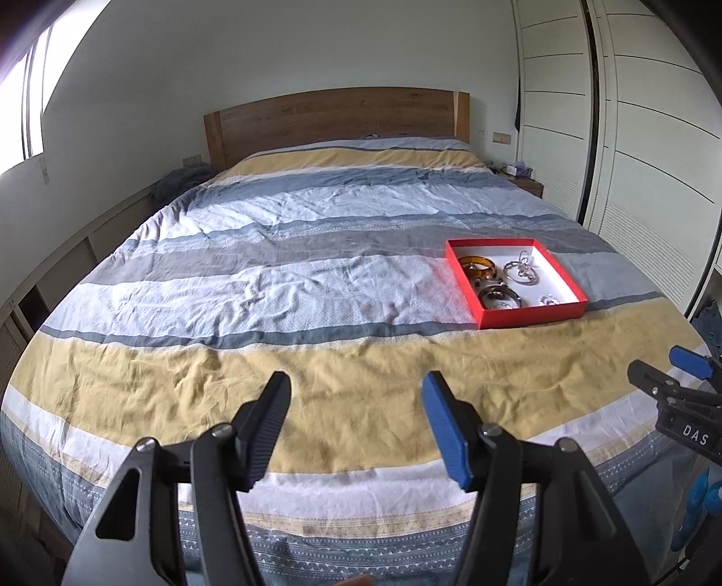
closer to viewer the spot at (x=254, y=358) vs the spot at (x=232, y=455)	The spot at (x=232, y=455).
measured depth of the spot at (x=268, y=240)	61.9cm.
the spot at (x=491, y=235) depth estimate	58.4cm.
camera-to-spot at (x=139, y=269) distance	55.3cm.
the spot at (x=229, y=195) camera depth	106.8cm.
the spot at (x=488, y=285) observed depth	43.7cm.
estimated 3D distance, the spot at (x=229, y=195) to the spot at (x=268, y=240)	66.2cm.
